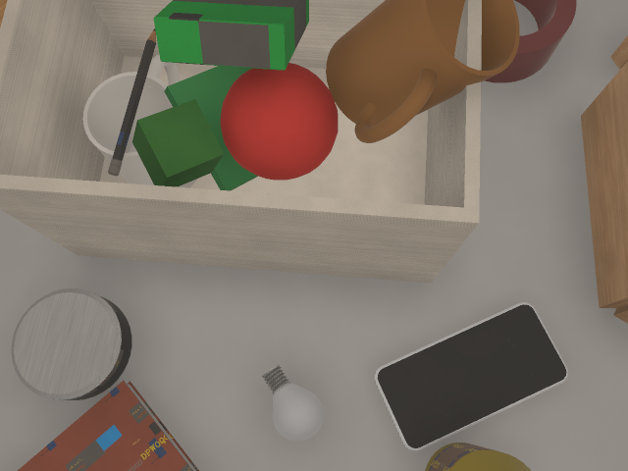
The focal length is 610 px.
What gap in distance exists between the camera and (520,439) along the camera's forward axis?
0.466m

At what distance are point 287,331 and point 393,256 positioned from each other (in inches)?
4.73

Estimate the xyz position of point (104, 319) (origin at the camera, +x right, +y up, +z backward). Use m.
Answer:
(-0.161, -0.064, -0.465)

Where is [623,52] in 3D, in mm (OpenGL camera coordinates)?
(272, 161, -531)

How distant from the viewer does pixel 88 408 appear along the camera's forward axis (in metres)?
0.481

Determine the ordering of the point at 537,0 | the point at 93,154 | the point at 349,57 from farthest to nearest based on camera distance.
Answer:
1. the point at 537,0
2. the point at 93,154
3. the point at 349,57

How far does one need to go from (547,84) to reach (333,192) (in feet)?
0.721

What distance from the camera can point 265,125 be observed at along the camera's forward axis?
385 mm

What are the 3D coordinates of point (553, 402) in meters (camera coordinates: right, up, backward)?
(0.187, -0.131, -0.473)

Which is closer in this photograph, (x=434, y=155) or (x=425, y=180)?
(x=434, y=155)

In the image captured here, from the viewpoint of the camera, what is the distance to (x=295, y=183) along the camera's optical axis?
52.5 cm

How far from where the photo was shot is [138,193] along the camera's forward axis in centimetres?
34.8

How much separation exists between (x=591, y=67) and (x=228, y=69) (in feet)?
1.088

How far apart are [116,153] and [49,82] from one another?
70mm

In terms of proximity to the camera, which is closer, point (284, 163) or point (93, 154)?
point (284, 163)

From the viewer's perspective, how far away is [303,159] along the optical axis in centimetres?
40.3

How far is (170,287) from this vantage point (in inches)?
19.94

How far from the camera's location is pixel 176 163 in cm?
38.8

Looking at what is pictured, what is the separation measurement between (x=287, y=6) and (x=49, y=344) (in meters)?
0.304

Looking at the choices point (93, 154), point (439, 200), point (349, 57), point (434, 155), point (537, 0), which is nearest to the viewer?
point (349, 57)

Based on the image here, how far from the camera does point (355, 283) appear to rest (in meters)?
0.503

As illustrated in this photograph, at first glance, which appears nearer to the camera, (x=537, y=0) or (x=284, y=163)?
(x=284, y=163)

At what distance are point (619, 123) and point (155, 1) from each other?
37.3cm
